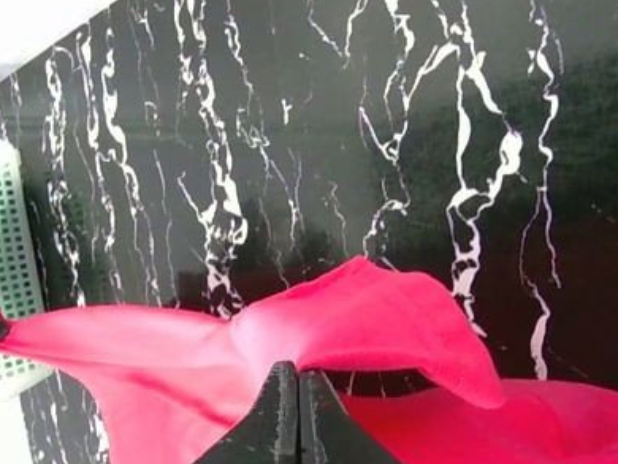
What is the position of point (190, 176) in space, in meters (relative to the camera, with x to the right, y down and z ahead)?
(-0.094, -0.043, 0.498)

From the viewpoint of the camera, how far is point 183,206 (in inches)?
20.16

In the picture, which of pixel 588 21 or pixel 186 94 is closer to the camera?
pixel 588 21

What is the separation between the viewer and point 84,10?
563mm

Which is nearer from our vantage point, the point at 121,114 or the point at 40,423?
the point at 121,114

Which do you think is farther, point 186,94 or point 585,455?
point 186,94

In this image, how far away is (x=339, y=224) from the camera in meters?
0.40

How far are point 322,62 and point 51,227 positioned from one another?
1.410 ft

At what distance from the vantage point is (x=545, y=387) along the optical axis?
30.4 centimetres

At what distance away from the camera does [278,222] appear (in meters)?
0.43

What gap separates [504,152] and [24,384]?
600 millimetres

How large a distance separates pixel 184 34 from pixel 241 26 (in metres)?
0.07

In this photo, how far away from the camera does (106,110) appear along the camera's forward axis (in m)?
0.57

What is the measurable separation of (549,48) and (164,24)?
312 millimetres

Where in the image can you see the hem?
(111,341)

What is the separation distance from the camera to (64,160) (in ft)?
2.12

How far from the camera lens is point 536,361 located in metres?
0.31

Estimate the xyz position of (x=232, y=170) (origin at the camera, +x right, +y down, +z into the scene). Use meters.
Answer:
(-0.057, -0.045, 0.463)
